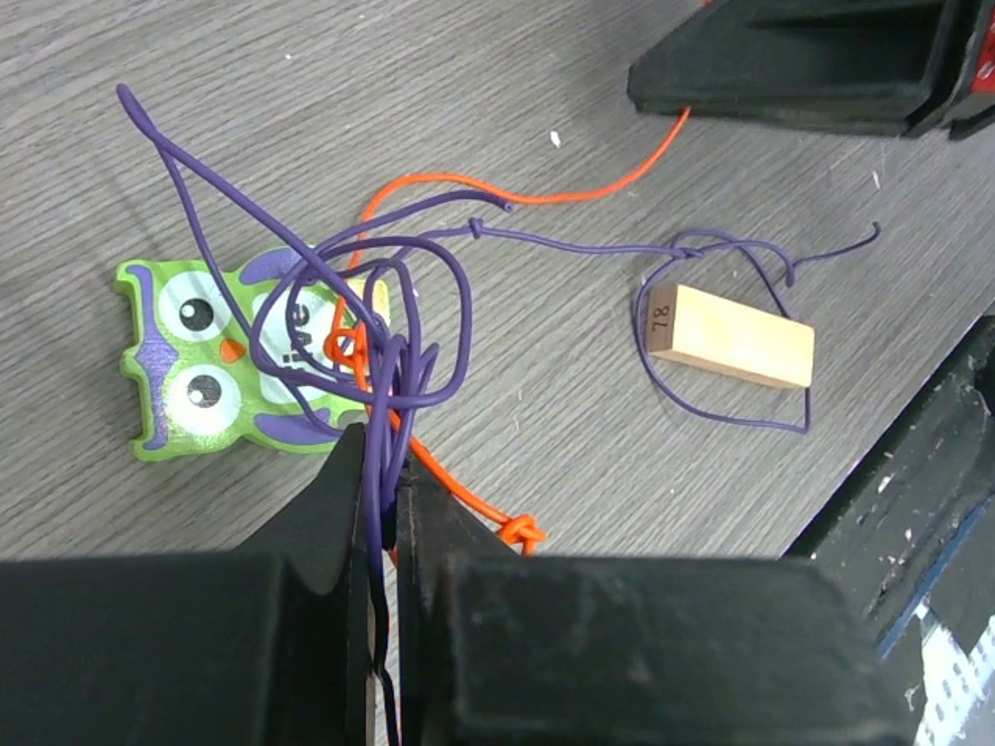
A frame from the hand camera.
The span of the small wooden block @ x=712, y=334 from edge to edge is 2.7 centimetres.
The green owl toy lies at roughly 16.4 centimetres from the camera.
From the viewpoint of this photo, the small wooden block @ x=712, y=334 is 24.3 centimetres away.
